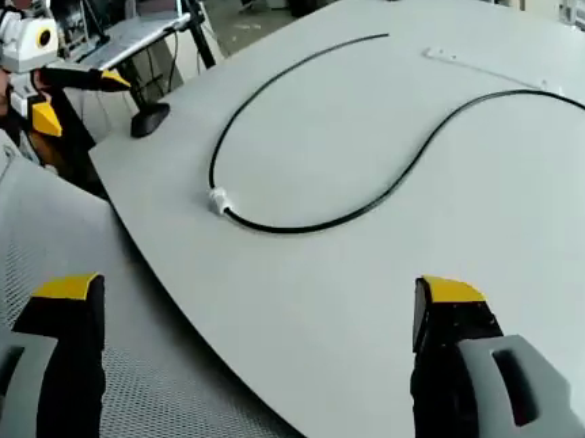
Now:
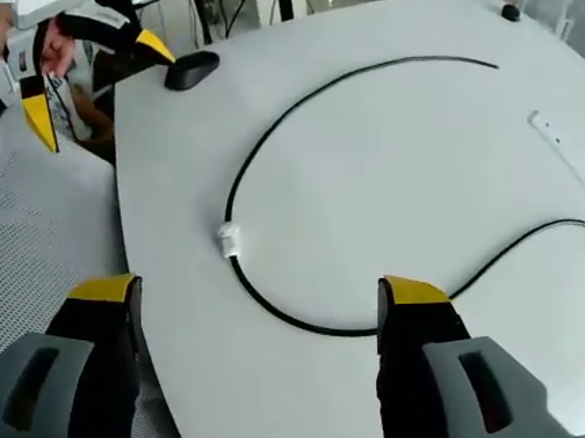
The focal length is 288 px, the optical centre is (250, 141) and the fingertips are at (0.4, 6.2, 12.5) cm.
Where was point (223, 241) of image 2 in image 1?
[215, 200]
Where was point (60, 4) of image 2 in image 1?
[45, 57]
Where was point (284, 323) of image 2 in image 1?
[283, 234]
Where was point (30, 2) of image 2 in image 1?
[27, 51]
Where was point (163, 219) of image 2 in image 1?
[162, 211]
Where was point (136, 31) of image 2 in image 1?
[99, 72]
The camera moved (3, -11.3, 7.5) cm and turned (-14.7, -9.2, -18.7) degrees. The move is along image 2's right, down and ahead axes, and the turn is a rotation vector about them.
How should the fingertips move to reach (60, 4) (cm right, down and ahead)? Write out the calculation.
In image 1: (45, 57)
Lens distortion: noticeable, but triangulation still works here
Without the rotation = (45, 57) rotated by (14.7, 9.2, 18.7) degrees = (135, -78)
Disparity in y = -78 - 4 = -82 px
Pixels from centre = -78 - 141 = -219 px
Depth = (focal length * move down - pixels from centre * move ahead) / disparity = (288 * (-11.3) - (-219) * 7.5) / (-82) = (-3254.4 - (-1642.5)) / (-82) = -1611.9 / (-82) = 19.7 cm
Right of the camera ~ -17.2 cm
Down from the camera ~ -12.4 cm
From the fingertips = (right, down, depth) - fingertips = (-17.2, -12.4, 19.7) - (0.4, 6.2, 12.5) = (-17.6, -18.6, 7.2) cm
Is that point where the fingertips would close? no
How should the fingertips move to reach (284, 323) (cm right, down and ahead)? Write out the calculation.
In image 1: (283, 234)
Lens distortion: too large to triangulate
Depth ~ 20.0 cm
Right of the camera ~ 2.8 cm
Down from the camera ~ 14.9 cm
From the fingertips = (right, down, depth) - fingertips = (2.8, 14.9, 20.0) - (0.4, 6.2, 12.5) = (2.4, 8.7, 7.5) cm
Is that point where the fingertips would close? no
